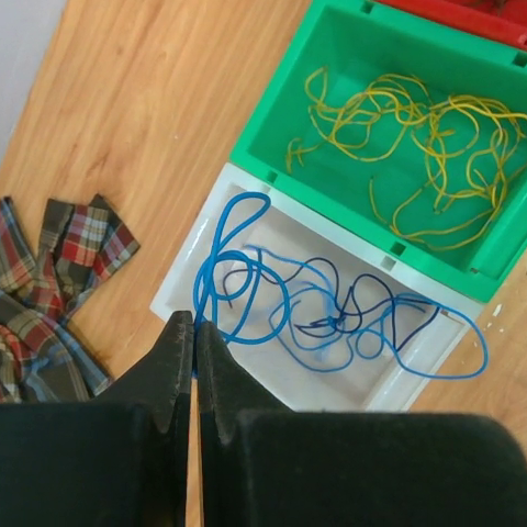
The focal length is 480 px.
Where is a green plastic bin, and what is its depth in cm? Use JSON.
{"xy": [359, 37], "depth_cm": 30.6}
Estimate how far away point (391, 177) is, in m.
0.338
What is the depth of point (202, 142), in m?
0.418
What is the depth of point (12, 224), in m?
0.520
